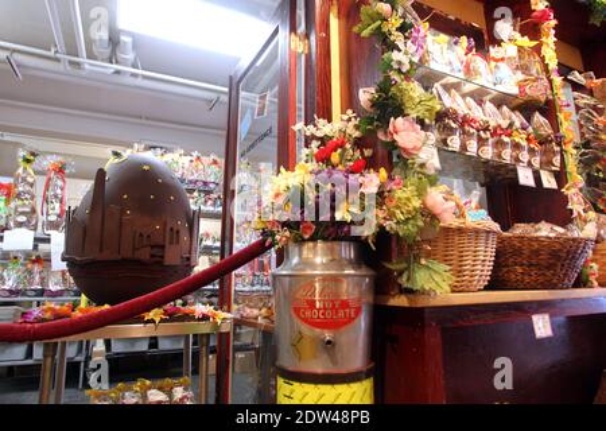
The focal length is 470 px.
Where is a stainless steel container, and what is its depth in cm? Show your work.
Position in the image: (323, 309)
Edges: (322, 373), (323, 241)
Span in the image = sqrt((323 - 322)^2 + (373 - 241)^2) = 132 px
True span: about 48.5 cm
Distance = focal length * true span / span in the image = 470 * 48.5 / 132 = 172.7 cm
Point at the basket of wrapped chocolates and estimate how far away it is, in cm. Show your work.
Position in the image: (146, 392)
Edges: (88, 395), (191, 391)
Span in the image = sqrt((191 - 88)^2 + (395 - 391)^2) = 103 px
True span: about 41.7 cm
Distance = focal length * true span / span in the image = 470 * 41.7 / 103 = 190.3 cm
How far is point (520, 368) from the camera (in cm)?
242.6
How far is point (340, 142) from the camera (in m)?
1.966
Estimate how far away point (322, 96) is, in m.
2.278
